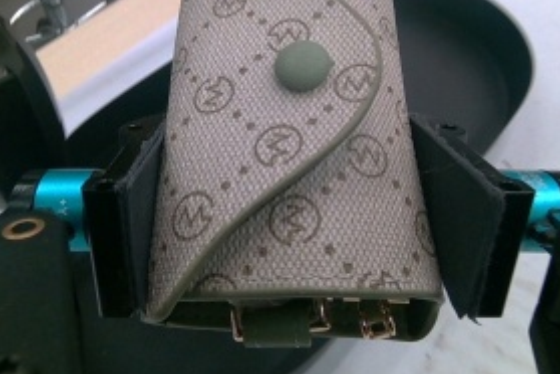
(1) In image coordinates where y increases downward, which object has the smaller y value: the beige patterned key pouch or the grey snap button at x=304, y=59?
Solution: the grey snap button
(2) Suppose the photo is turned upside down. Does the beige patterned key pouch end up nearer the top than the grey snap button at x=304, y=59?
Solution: yes
